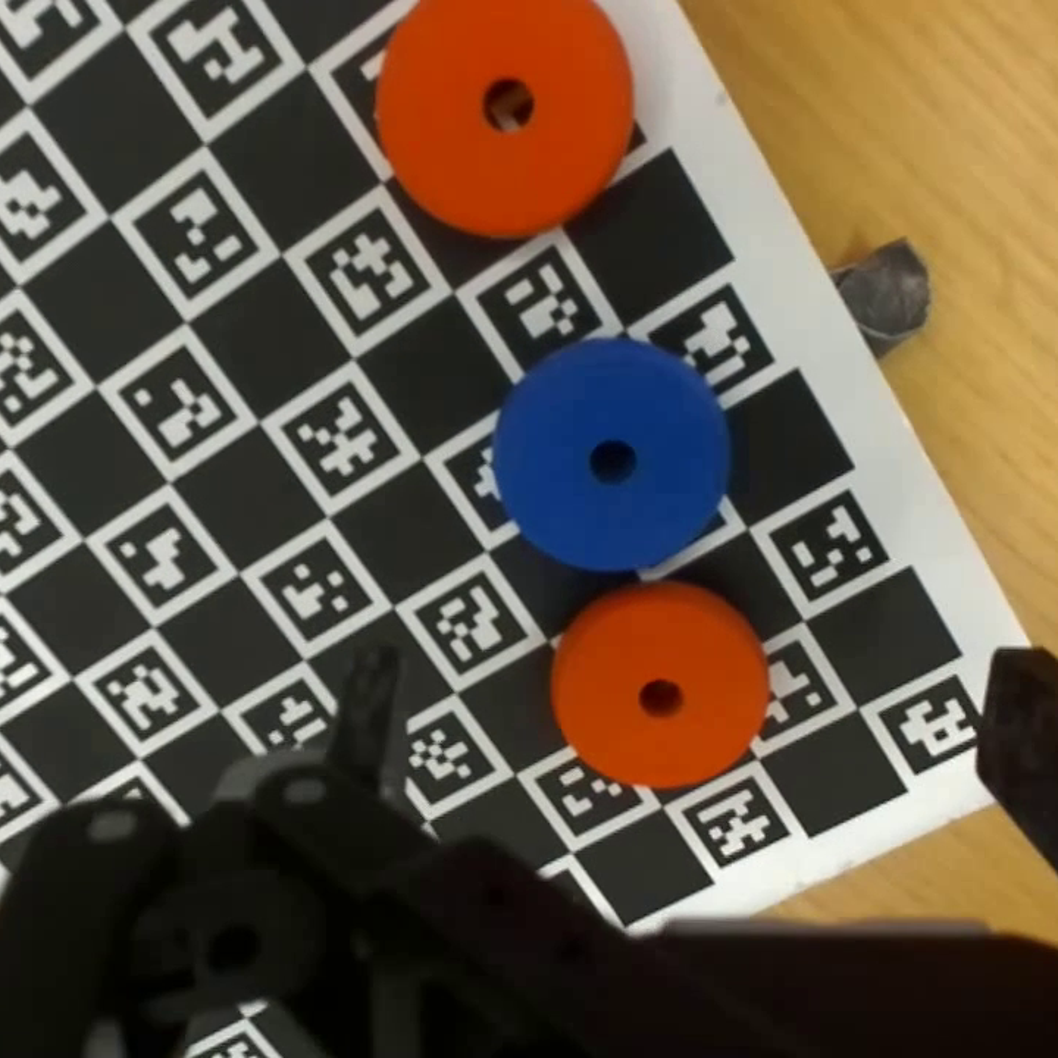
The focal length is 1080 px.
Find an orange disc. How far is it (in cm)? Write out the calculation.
Location: (660, 663)
Endpoints: (551, 701), (768, 672)
Size in the image = √((768 − 551)² + (701 − 672)²) = 219 px
True size ≈ 3.7 cm
Distance from the camera = focal length × true size ÷ size in the image = 1080 × 3.7 ÷ 219 = 18.2 cm
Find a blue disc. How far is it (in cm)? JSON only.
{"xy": [613, 419], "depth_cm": 16.8}
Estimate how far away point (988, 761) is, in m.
0.158
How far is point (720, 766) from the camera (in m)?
0.185
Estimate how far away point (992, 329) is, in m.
0.190
